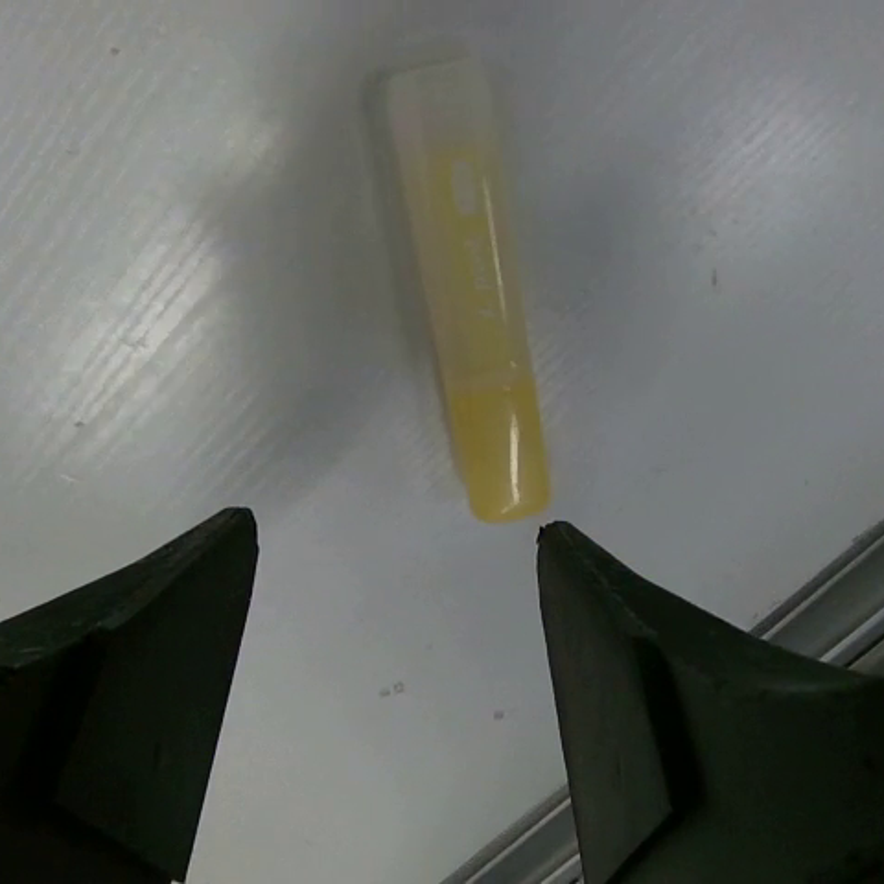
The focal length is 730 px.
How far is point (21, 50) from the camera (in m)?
0.159
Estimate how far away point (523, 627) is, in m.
0.241
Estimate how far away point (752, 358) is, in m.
0.210
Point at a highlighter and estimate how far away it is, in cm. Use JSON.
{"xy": [435, 102], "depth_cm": 16.9}
